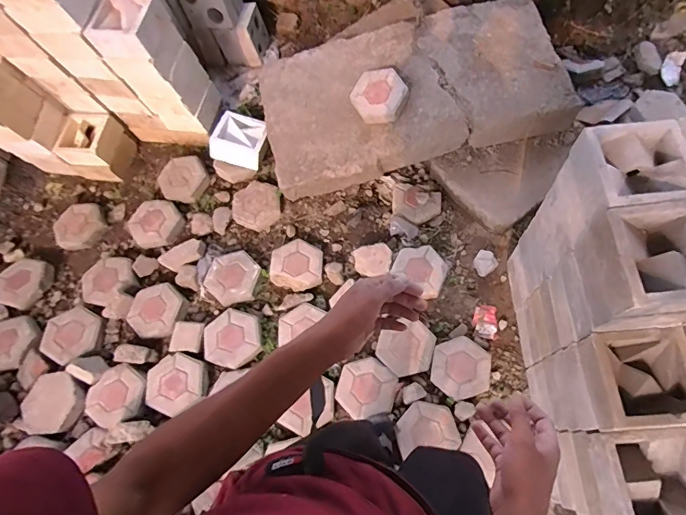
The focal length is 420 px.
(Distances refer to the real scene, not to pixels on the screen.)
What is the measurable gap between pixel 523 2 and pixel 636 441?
66.46 inches

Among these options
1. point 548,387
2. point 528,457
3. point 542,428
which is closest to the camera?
point 528,457

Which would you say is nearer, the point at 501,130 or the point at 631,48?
the point at 501,130

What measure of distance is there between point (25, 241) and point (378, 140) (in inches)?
60.88

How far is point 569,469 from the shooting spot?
1.102 m

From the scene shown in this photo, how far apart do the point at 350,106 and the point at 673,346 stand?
134.9 centimetres

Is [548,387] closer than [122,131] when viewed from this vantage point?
Yes

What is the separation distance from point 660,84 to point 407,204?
4.242 feet

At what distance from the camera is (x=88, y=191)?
6.381ft

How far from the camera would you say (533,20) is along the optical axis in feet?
5.392

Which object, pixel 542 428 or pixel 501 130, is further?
pixel 501 130

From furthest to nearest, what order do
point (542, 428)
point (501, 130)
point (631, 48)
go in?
point (631, 48), point (501, 130), point (542, 428)

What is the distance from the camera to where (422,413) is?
55.26 inches

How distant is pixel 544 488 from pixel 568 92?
1.550 m

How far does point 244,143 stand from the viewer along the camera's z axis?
1.853 metres

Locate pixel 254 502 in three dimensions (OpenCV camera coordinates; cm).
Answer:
(-7.9, 22.6, 39.5)

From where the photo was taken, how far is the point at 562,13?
1964mm

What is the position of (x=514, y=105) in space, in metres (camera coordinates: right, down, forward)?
(0.641, -0.564, 1.499)

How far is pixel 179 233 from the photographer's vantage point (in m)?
1.792

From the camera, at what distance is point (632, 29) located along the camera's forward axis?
185.2 centimetres

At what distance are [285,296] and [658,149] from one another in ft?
4.172

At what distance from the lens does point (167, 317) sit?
162.5cm

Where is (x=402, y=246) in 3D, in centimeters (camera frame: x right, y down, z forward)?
(24.4, -4.3, 166.6)
